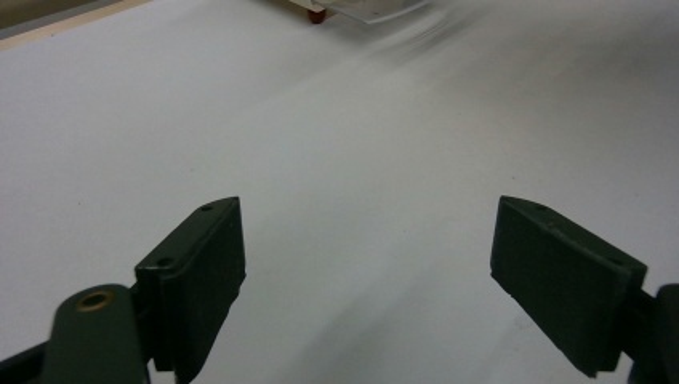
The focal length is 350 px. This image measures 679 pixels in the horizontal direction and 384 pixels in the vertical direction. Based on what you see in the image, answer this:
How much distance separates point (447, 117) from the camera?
232 millimetres

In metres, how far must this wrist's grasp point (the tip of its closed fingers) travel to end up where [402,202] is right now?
0.077

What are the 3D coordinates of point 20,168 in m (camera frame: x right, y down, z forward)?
(-0.200, -0.015, 0.216)

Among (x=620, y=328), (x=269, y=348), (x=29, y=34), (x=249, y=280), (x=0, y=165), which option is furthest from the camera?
(x=29, y=34)

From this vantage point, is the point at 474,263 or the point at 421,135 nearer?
the point at 474,263

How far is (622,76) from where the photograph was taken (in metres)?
0.257

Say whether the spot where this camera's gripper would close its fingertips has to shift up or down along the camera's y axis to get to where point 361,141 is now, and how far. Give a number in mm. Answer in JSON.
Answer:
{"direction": "up", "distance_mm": 39}

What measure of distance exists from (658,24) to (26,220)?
1.631 ft

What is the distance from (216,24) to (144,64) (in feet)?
0.276

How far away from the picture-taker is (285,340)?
5.61 inches

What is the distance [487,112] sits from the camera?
233 mm

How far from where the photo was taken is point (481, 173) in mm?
198

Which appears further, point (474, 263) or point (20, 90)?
point (20, 90)

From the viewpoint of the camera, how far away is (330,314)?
149 mm

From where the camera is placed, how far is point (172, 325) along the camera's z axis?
0.216 ft

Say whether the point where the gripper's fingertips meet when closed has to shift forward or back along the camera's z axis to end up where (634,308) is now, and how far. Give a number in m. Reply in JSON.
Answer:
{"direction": "back", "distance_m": 0.049}

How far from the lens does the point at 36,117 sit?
250 mm

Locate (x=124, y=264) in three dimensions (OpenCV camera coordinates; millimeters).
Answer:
(-105, 35, 169)

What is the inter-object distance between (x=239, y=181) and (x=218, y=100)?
0.089 m

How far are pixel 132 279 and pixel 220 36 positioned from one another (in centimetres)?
24.7

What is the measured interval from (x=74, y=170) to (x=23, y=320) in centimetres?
9.7

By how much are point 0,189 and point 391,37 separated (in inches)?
11.81

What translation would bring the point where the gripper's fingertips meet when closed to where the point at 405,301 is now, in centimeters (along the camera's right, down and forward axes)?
(1.9, 4.0, 3.8)

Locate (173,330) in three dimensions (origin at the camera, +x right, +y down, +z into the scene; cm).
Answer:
(-3.2, 2.6, 6.6)

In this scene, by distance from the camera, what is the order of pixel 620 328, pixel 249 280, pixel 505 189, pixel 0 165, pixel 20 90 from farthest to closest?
pixel 20 90 > pixel 0 165 > pixel 505 189 > pixel 249 280 > pixel 620 328

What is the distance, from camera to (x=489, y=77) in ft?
0.855

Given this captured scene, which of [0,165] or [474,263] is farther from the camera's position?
[0,165]
